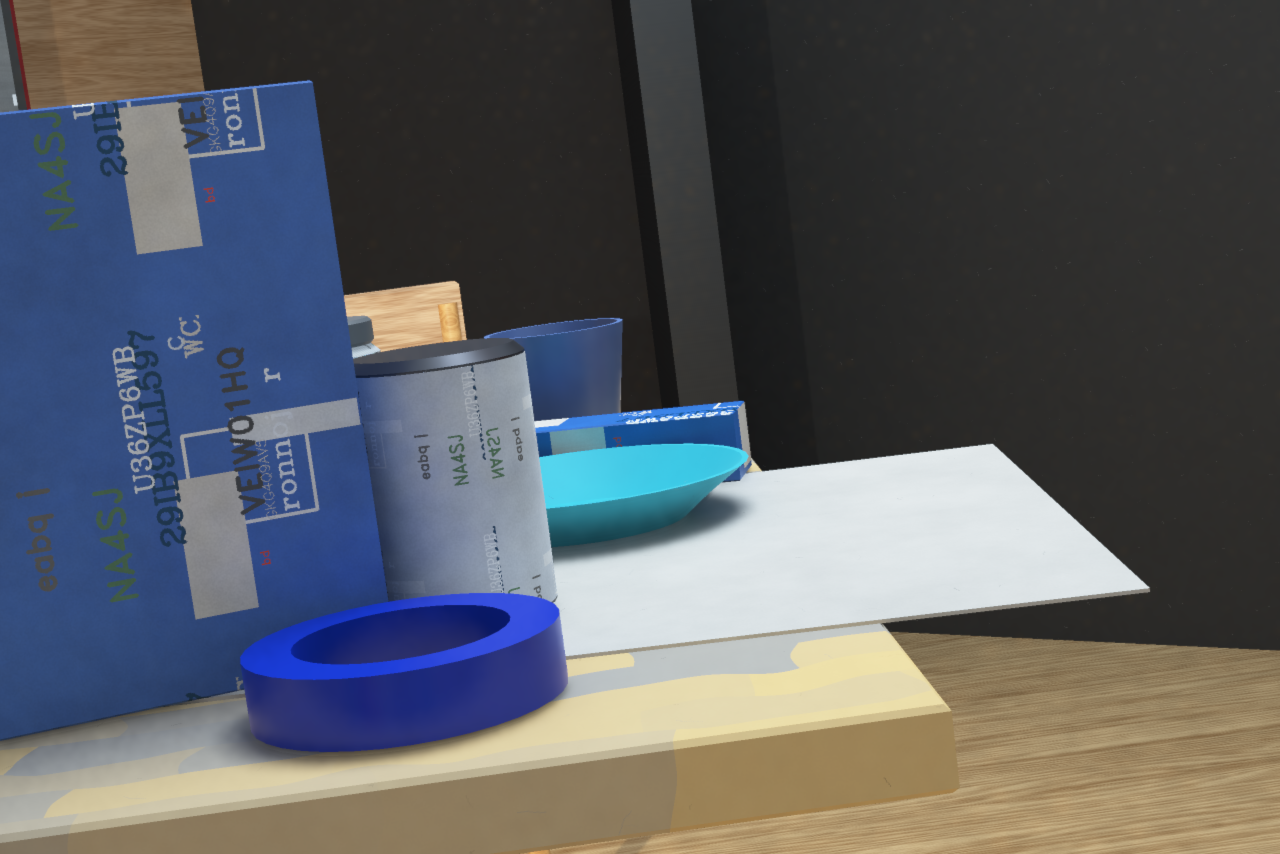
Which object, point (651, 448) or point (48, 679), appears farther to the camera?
point (651, 448)

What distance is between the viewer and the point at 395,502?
743 mm

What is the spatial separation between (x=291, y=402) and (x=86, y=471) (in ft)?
0.252

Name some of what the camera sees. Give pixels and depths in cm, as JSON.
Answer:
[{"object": "can", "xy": [456, 470], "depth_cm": 73.8}]

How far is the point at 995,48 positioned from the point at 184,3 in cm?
213.2

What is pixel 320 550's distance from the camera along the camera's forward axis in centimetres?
71.6

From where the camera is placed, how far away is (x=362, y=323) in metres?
1.087

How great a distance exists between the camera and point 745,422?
1.060 meters

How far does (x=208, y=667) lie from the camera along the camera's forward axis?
70.5 centimetres

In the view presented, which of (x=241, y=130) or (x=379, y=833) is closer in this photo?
(x=379, y=833)

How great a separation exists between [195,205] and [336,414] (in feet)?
0.300

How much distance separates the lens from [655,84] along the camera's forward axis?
329.8cm

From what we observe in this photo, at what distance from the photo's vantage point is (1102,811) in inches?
107.29

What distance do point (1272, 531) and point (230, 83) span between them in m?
2.661

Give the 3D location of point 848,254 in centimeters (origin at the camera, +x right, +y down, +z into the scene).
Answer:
(40.6, -33.6, 374.7)

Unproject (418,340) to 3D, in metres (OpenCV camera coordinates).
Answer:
(-0.317, -0.124, 2.758)

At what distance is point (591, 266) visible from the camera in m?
4.117
